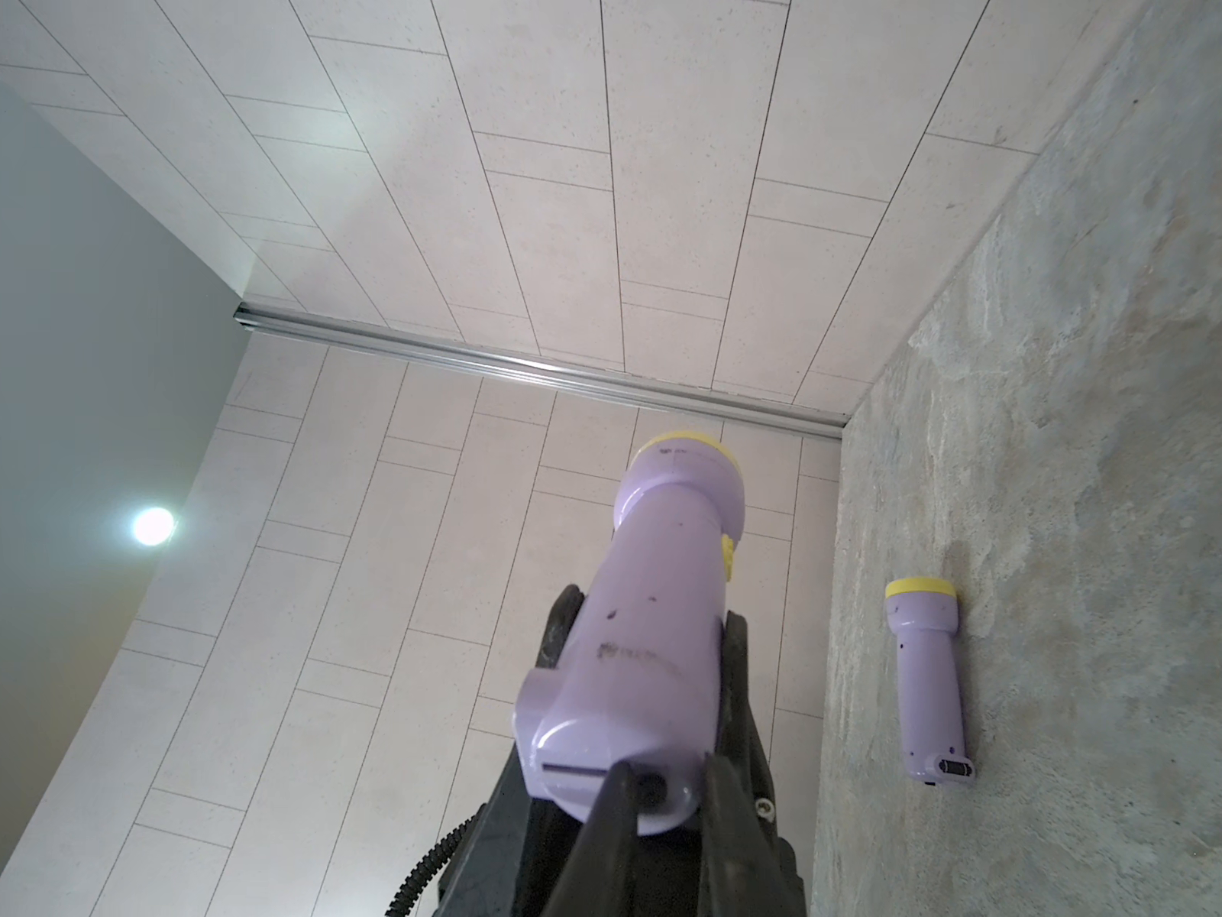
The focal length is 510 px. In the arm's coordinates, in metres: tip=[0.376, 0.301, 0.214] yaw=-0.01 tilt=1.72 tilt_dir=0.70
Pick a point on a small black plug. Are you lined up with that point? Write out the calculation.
Small black plug: at (651, 788)
Spot straight below the gripper: (666, 780)
Error right in the image ≈ -0.002 m
Error up in the image ≈ 0.002 m
Image right, in the arm's axes = (cos(yaw), sin(yaw)) = (cos(-0.01), sin(-0.01)) = (1.000, -0.010)
Image up, in the arm's axes = (-sin(yaw), cos(yaw)) = (0.010, 1.000)
Move = error right × image right + error up × image up = -0.002 × (1.000, -0.010) + 0.002 × (0.010, 1.000) = (-0.002, 0.002) m
Goal = tip + move = (0.376, 0.301) + (-0.002, 0.002) = (0.374, 0.303) m
Distance to move = √((-0.002)² + 0.002²) = 0.003 m
Lined up (within 0.02 m)? 0.003 < 0.02, so yes
